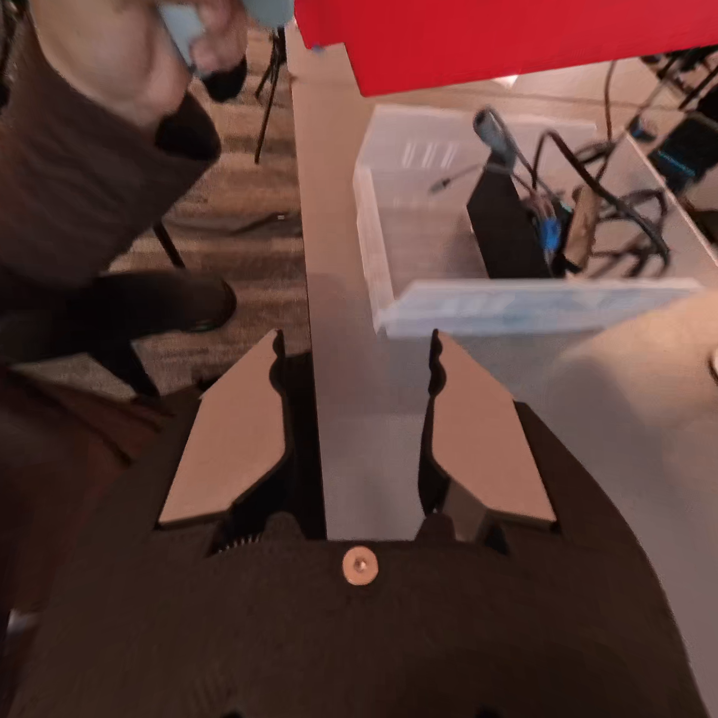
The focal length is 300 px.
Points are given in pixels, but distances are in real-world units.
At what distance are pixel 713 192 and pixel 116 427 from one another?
2.932ft

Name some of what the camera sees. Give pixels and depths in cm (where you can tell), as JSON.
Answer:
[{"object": "black hub", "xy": [501, 233], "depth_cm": 32.3}, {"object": "clear tray", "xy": [373, 233]}]

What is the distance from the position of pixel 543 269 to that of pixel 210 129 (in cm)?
29.5

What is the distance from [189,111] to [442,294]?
22.4cm

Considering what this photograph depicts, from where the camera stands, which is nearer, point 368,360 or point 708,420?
point 368,360

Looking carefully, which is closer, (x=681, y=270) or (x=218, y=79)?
(x=218, y=79)

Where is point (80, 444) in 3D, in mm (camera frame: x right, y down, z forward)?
(-230, 71, 248)

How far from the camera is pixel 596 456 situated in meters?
0.285

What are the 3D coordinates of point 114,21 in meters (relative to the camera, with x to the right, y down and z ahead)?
(-0.109, -0.151, 0.134)

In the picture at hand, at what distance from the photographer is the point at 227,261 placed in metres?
1.221

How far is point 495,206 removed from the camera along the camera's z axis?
329mm

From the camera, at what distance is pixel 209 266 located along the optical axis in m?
1.202

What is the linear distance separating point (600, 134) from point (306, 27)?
62.2cm

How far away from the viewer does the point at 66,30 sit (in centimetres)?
13.5

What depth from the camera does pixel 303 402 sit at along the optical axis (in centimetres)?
40.7

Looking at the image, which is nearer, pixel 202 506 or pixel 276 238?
pixel 202 506

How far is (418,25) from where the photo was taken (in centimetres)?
12.8

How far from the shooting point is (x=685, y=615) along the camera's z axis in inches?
9.50
